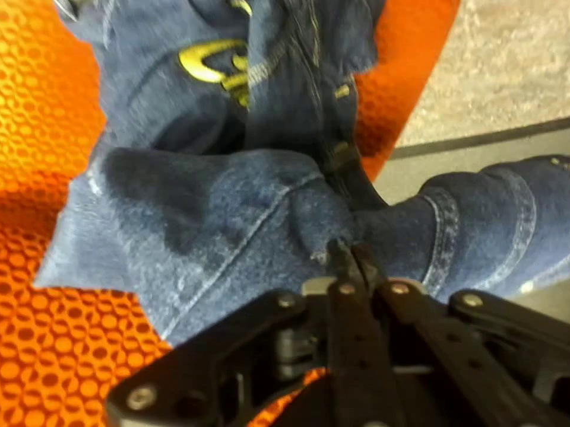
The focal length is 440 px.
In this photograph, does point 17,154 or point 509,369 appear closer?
point 509,369

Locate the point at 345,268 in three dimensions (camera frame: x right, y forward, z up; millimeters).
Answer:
(20, 145, -18)

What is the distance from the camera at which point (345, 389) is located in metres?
0.081

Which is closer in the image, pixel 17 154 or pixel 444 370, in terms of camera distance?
pixel 444 370

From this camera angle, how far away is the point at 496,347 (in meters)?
0.114

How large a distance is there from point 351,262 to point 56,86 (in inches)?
17.52

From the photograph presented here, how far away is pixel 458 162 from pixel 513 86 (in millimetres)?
226

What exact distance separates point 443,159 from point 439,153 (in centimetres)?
2.4

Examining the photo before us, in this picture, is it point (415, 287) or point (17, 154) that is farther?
point (17, 154)

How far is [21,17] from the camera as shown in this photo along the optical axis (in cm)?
42.3

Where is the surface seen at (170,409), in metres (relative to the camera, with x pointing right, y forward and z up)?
(-0.022, 0.084, -0.038)

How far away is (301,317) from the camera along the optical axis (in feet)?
0.391

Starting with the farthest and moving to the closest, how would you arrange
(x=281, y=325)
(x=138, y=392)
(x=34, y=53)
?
(x=34, y=53) → (x=281, y=325) → (x=138, y=392)

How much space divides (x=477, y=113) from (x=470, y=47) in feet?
0.572

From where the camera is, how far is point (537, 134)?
3.918ft

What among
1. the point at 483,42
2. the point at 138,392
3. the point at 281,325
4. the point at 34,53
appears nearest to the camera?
the point at 138,392

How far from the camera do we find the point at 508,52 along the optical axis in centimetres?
107.1

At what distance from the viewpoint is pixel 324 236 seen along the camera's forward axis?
0.174 meters

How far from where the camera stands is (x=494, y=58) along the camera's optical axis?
1.074 meters

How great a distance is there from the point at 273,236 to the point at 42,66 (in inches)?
16.12

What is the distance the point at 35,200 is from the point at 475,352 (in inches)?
21.24

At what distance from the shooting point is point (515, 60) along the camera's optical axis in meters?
1.082

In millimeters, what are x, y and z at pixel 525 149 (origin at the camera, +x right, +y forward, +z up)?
(648, 1211, 175)
